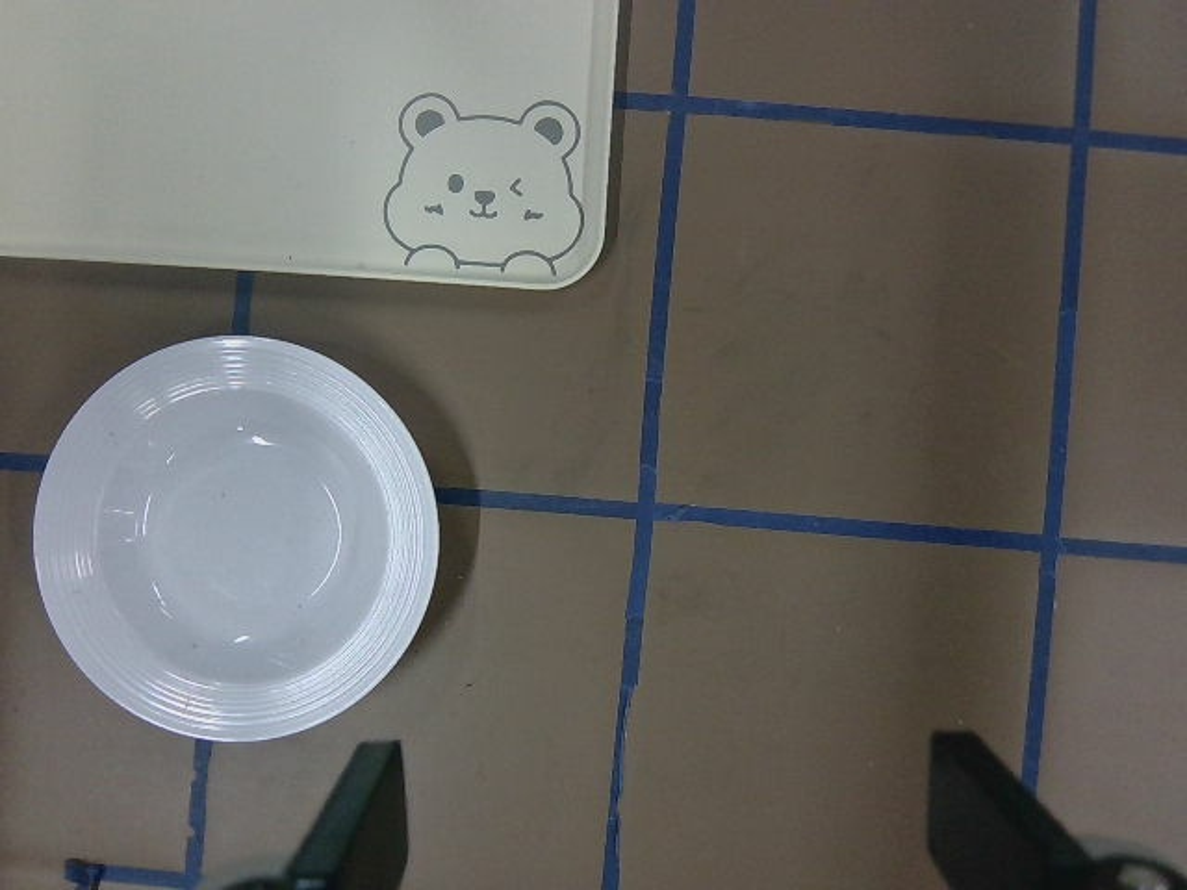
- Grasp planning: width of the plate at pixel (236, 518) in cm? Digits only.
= 22.1
